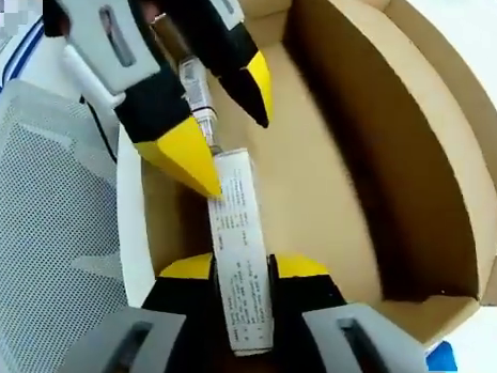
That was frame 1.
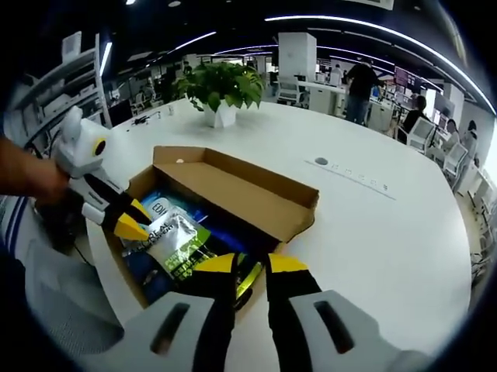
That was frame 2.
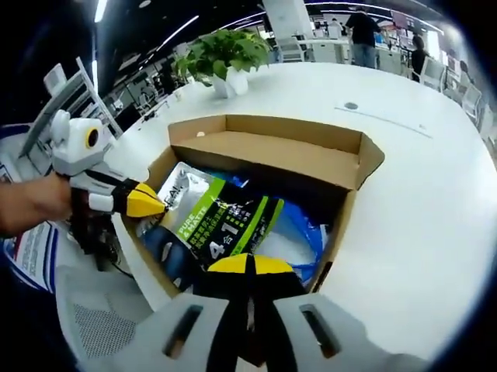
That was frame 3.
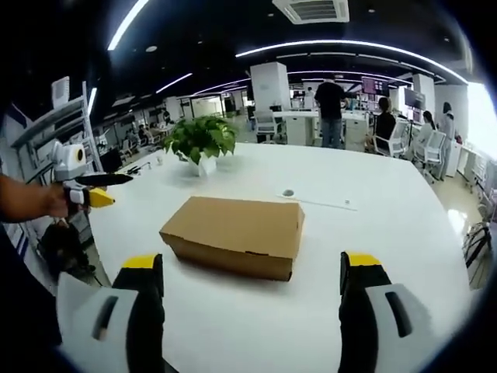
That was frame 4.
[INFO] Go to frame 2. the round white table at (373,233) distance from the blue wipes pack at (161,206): 16 inches.
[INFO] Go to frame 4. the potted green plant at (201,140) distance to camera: 27 inches.
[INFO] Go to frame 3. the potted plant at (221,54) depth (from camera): 17 inches.
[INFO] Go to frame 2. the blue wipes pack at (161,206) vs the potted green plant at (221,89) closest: The blue wipes pack.
